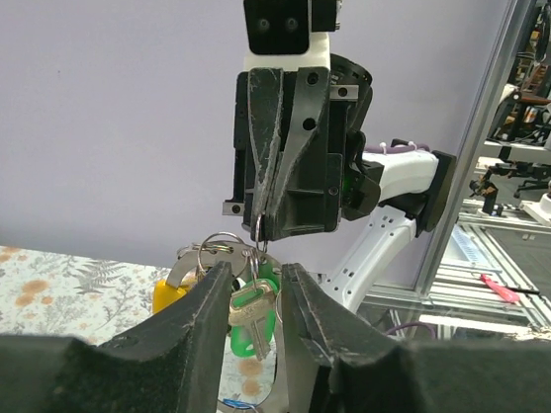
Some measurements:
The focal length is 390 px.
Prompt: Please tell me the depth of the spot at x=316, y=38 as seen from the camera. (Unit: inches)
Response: It's roughly 10.3 in from the lens.

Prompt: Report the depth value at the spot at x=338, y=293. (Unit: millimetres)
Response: Approximately 523 mm.

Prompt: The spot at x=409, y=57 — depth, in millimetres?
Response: 672 mm.

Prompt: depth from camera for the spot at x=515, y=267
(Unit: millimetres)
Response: I'd say 1005 mm.

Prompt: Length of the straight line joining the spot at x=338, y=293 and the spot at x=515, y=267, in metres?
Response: About 0.725 m.

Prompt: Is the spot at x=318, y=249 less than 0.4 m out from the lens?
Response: Nope

